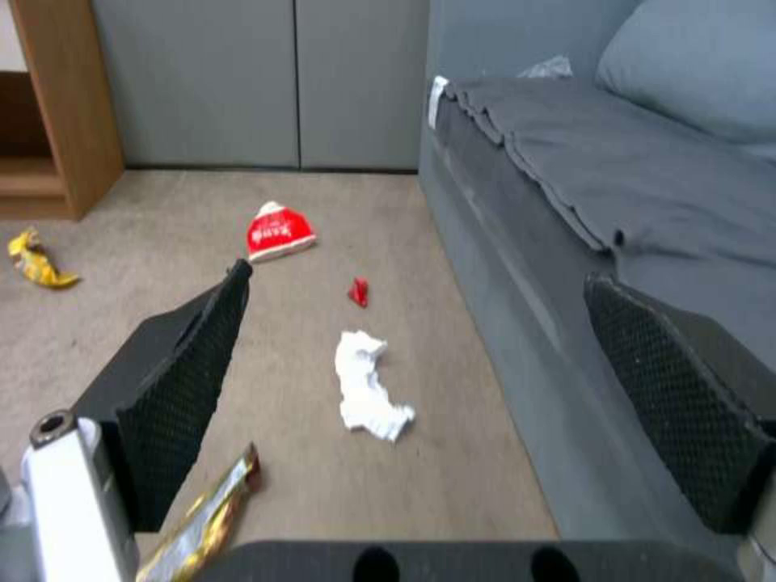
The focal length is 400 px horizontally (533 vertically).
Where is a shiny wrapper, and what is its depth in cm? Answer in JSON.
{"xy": [212, 516], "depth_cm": 47.0}
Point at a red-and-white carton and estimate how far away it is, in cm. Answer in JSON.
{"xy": [279, 233], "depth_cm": 93.2}
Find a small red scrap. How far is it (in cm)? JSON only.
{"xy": [359, 292], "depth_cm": 83.1}
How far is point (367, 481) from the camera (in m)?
0.541
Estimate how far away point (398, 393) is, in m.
0.659
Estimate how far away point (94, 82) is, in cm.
105.9
